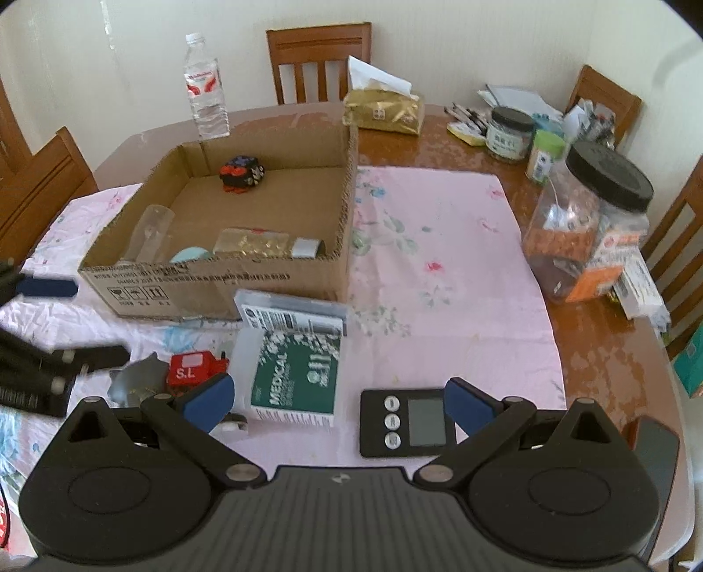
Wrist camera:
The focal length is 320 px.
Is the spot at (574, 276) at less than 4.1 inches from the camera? no
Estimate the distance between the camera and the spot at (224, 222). 13.9 inches
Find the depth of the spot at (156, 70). 38.3 inches
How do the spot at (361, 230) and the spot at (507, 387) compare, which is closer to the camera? the spot at (507, 387)
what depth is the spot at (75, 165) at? 20.2 inches
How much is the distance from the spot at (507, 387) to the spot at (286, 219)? 10.9 inches
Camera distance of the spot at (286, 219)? 13.7 inches
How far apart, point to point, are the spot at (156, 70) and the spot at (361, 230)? 54.5 inches
